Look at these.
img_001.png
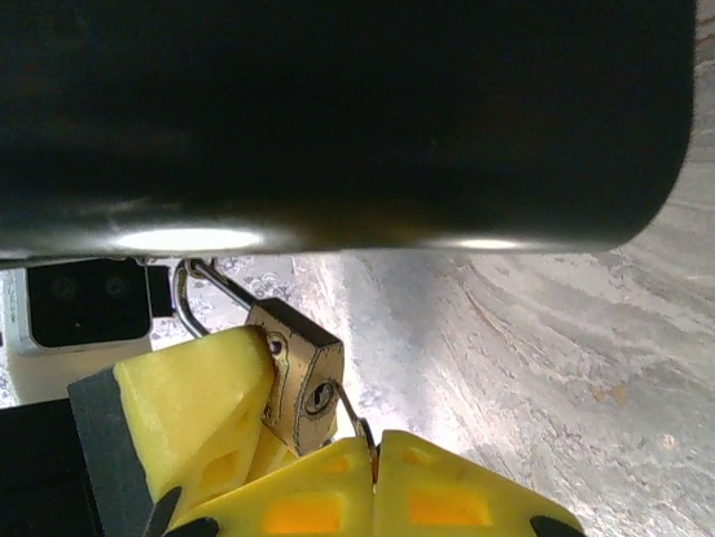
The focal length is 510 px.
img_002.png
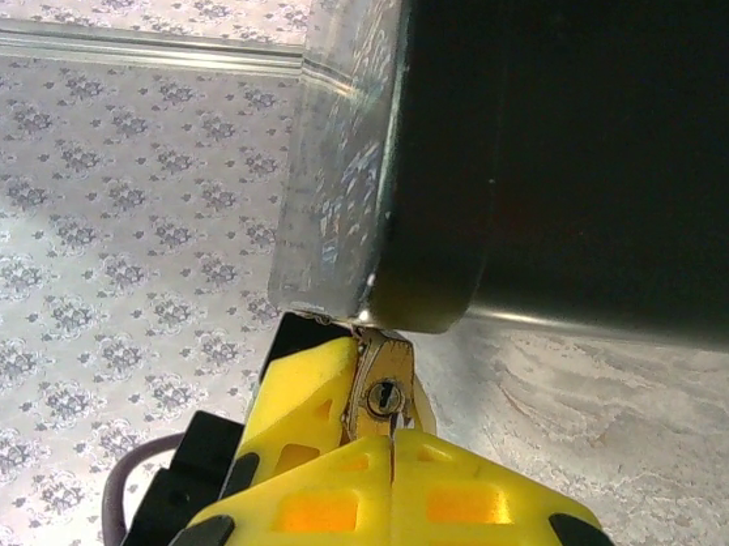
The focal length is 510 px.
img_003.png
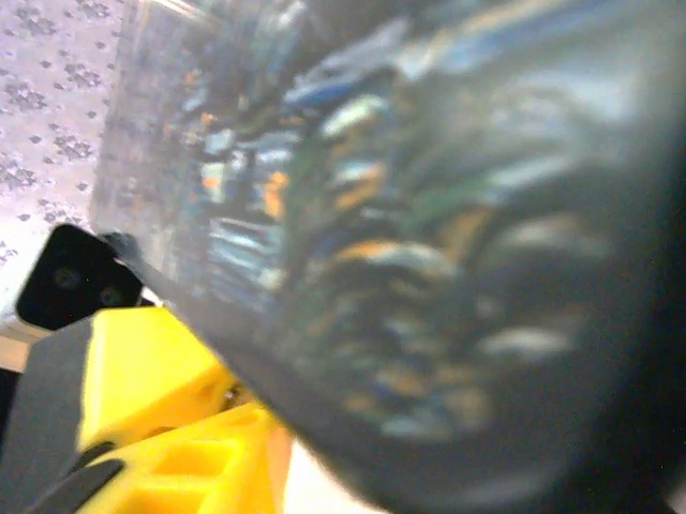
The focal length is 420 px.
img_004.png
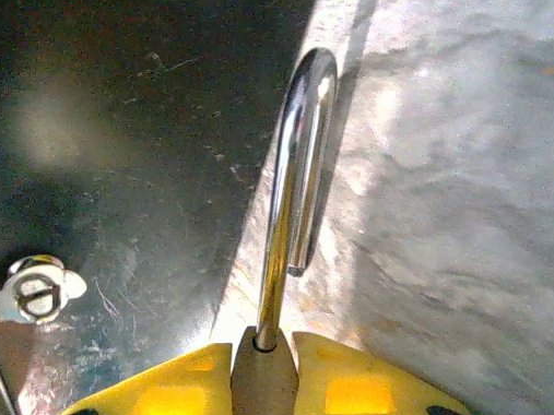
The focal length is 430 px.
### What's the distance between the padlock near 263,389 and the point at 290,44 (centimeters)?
6.8 cm

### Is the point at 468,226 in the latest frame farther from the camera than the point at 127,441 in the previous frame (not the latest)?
no

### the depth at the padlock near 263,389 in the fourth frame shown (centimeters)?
7.8 cm

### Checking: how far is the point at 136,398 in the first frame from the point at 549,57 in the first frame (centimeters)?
11.1 cm

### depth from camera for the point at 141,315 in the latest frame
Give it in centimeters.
13.3 cm

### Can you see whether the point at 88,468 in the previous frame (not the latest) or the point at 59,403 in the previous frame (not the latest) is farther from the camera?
the point at 59,403 in the previous frame (not the latest)

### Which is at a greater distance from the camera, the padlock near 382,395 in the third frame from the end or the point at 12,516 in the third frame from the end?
the point at 12,516 in the third frame from the end

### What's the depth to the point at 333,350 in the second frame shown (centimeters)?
13.9 cm

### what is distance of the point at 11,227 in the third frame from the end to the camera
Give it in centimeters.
71.7 cm

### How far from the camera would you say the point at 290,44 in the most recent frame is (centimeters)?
8.8 cm

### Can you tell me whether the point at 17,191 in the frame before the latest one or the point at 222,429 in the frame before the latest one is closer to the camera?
the point at 222,429 in the frame before the latest one

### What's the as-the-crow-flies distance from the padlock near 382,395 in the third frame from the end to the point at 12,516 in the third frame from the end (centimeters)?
73.8 cm

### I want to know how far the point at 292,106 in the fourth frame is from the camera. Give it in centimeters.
7.1 cm

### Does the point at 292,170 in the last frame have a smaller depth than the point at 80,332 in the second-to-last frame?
yes

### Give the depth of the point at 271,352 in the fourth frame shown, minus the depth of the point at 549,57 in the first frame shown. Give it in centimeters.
3.6 cm

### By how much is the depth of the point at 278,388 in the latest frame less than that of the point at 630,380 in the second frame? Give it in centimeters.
9.0 cm

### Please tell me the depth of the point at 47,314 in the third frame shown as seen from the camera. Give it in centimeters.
15.2 cm

